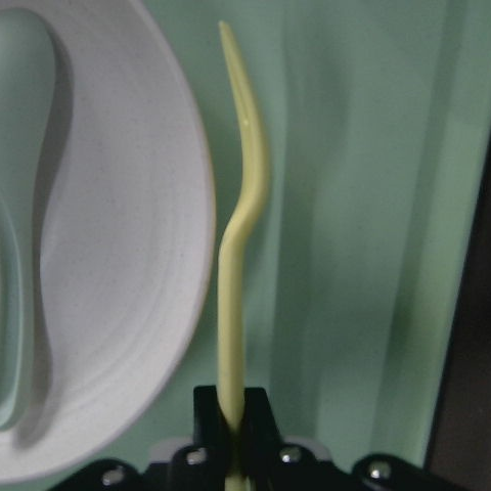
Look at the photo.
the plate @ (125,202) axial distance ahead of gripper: 1.7 centimetres
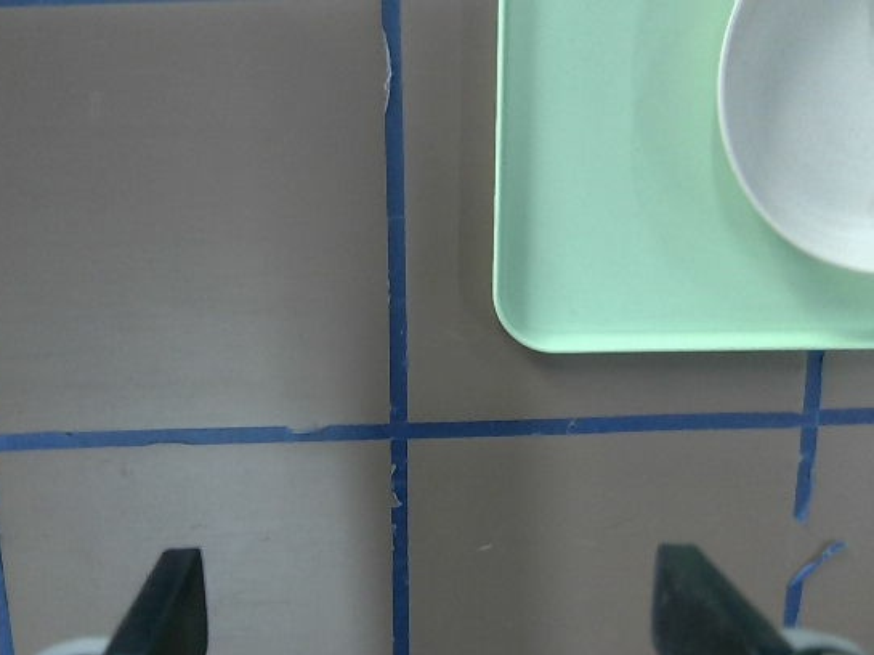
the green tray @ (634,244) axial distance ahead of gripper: 27.8 centimetres
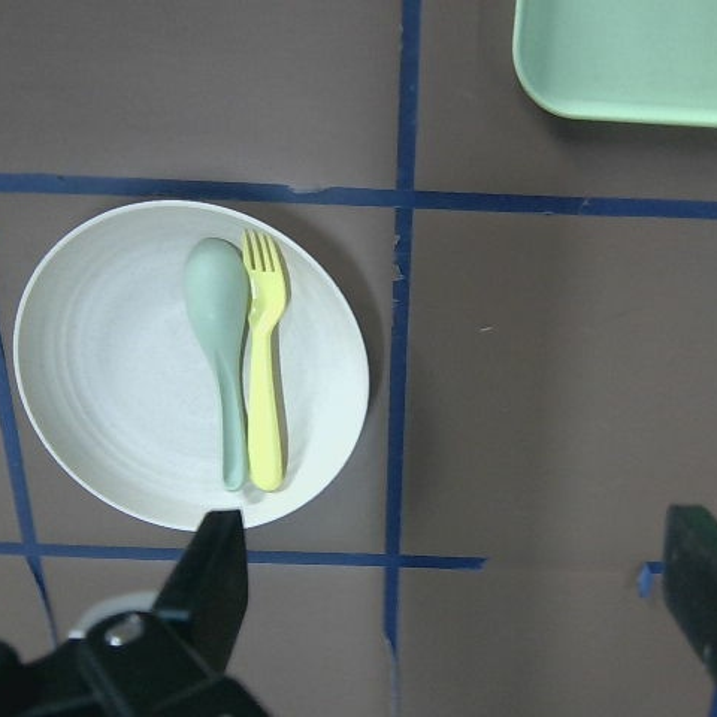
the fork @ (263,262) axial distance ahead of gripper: 24.4 centimetres
